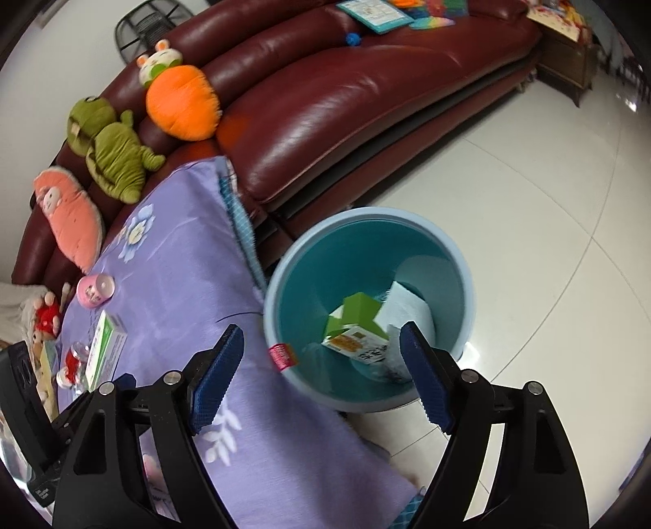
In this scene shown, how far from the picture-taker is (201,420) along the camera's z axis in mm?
63

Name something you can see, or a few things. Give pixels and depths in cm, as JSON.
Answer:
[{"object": "teal waste bin", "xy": [284, 280], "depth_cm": 31.0}, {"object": "dark red leather sofa", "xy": [325, 101], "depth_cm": 48.7}, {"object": "printed box", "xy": [358, 346], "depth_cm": 35.7}, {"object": "green carton", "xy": [358, 311], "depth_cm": 33.4}, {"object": "orange cushion", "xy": [181, 106], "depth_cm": 61.1}]

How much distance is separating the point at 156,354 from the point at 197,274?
0.12 metres

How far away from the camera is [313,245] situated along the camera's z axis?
0.32 meters

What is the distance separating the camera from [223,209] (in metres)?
0.44

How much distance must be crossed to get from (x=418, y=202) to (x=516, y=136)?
1.997 ft

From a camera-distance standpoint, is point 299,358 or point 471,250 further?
point 471,250

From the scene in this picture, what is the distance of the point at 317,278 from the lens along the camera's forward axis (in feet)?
1.17

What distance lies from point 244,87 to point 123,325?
885mm

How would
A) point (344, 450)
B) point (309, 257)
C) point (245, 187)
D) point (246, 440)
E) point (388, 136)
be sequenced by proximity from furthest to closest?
point (388, 136)
point (245, 187)
point (309, 257)
point (344, 450)
point (246, 440)

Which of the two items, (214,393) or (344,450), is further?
(344,450)

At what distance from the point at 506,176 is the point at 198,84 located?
112.7 cm

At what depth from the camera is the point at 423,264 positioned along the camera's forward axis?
1.059ft

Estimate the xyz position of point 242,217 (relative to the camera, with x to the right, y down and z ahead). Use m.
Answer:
(-0.158, -0.090, 0.480)

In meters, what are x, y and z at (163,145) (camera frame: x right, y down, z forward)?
(-0.592, -0.441, 0.728)

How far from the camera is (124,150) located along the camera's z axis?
0.59m

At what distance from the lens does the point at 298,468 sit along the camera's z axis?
0.16 m

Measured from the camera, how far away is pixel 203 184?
44.8 centimetres
